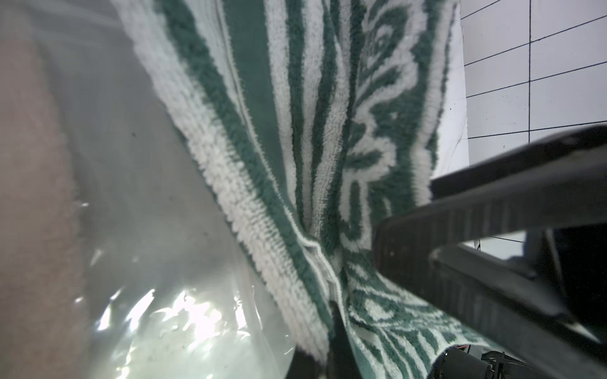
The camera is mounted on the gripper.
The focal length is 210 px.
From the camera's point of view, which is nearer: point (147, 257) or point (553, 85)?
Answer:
point (147, 257)
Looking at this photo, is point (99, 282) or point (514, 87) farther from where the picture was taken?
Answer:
point (514, 87)
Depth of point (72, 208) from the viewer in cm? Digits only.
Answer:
8
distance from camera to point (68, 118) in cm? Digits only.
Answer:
8
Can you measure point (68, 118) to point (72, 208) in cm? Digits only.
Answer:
3
